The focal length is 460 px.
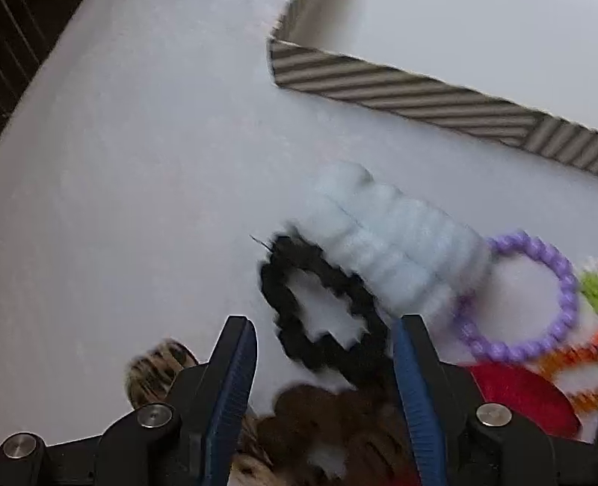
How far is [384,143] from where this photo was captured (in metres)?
0.239

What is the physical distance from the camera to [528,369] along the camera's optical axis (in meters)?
0.176

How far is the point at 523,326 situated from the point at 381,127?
129mm

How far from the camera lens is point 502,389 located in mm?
175

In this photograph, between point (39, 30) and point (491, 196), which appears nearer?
point (491, 196)

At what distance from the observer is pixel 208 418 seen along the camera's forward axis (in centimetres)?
8.0

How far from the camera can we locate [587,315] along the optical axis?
199mm

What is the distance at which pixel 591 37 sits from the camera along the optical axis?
10.87 inches

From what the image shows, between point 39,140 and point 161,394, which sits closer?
point 161,394

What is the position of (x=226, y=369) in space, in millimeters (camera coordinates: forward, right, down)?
(94, -16, 27)

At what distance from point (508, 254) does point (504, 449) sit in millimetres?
165

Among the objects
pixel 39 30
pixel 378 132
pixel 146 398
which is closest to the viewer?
pixel 146 398

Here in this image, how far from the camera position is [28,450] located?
2.63 inches

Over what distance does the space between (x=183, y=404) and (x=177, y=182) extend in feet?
0.543

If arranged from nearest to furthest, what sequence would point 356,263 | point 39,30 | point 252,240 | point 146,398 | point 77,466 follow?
point 77,466
point 146,398
point 356,263
point 252,240
point 39,30

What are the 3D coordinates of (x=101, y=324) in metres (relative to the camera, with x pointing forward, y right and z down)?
(0.204, -0.095, 0.040)

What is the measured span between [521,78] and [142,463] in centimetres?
29.1

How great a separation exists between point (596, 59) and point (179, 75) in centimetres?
29.3

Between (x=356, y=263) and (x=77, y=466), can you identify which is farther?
(x=356, y=263)

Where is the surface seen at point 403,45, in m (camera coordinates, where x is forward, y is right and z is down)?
(0.267, 0.065, -0.124)

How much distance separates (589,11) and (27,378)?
46.4cm

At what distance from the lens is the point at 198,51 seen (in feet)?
0.877

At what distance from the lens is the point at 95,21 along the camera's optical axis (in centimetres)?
28.3
